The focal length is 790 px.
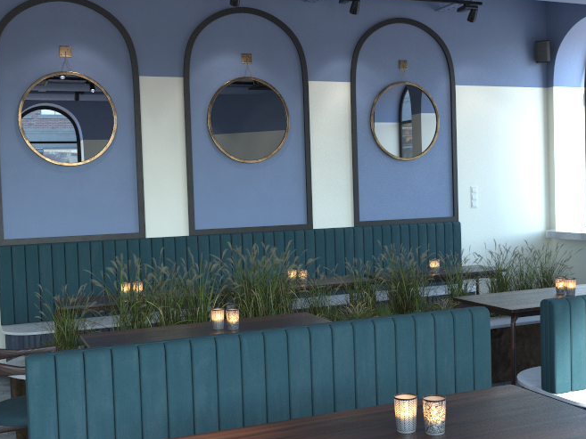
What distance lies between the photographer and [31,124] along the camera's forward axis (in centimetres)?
718

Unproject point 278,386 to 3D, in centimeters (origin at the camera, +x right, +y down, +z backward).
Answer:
(-6, 75, -354)

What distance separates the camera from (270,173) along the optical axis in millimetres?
8030

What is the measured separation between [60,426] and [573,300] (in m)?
2.64

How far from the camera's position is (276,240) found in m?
7.99

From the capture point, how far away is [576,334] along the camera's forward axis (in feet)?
13.6

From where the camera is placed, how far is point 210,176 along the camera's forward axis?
7.80 meters

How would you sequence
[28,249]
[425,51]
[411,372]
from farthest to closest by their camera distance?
[425,51] > [28,249] > [411,372]

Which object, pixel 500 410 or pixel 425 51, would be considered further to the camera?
pixel 425 51

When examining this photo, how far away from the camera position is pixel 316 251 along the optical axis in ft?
26.7

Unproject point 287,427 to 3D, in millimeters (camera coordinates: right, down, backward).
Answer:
(-18, 726, -2754)

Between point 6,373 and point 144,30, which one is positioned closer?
point 6,373

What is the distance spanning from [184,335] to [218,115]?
3623mm

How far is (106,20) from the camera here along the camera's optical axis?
24.3 feet

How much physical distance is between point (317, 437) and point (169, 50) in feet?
18.6

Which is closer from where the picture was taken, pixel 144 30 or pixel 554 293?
pixel 554 293

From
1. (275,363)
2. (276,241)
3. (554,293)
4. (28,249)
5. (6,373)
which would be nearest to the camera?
(275,363)

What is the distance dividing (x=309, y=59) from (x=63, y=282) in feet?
10.8

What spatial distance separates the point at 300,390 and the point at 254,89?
484 centimetres

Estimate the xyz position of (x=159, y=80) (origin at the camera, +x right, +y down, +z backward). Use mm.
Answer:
(-1268, -1323, -7594)

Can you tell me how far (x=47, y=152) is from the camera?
7.23 meters

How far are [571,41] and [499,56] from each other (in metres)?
0.86

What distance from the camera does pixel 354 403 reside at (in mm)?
3686
